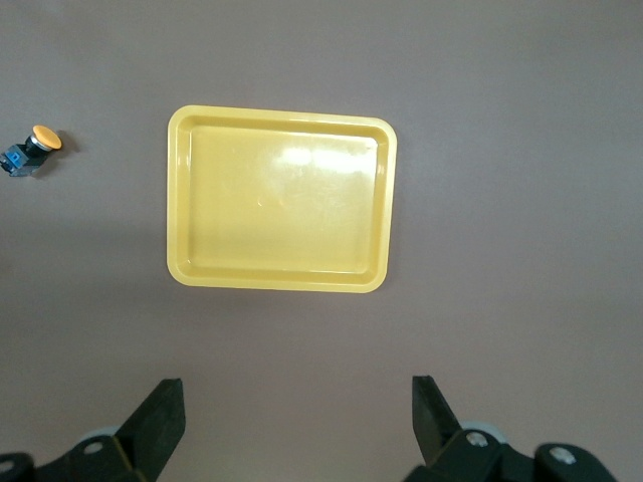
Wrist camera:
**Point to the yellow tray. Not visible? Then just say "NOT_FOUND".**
(276, 283)

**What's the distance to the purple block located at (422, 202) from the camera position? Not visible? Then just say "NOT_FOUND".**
NOT_FOUND

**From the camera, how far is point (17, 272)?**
0.60 m

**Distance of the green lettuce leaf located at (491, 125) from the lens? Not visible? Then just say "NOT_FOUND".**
NOT_FOUND

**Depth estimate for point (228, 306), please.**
0.62 m

